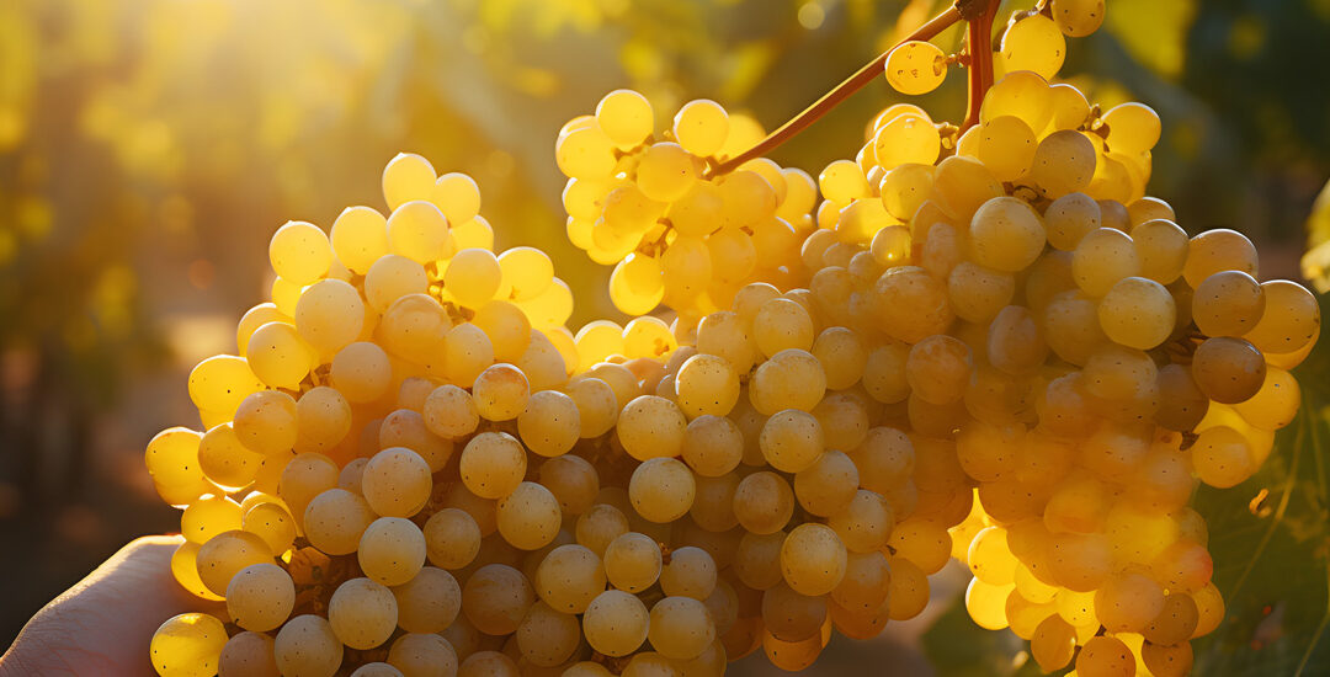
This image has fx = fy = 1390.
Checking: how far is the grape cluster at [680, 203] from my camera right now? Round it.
0.32 meters.
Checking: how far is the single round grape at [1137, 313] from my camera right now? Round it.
0.27 meters.
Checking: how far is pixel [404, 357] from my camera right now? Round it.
0.30 meters.
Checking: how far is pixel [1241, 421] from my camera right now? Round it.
0.29 meters.
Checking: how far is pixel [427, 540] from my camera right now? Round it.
0.28 meters.
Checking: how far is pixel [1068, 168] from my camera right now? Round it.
0.28 meters.
